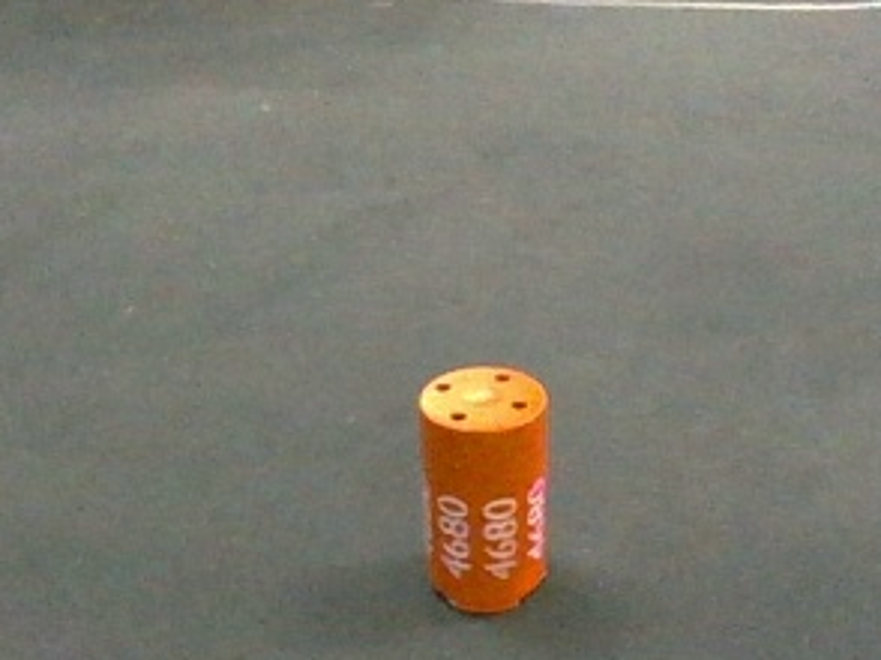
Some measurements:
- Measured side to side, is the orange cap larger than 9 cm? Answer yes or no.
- no
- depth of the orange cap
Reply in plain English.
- Looking through the camera, the orange cap is about 41.4 cm away.
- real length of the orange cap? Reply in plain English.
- The longest visible dimension of the orange cap is 9.1 cm.
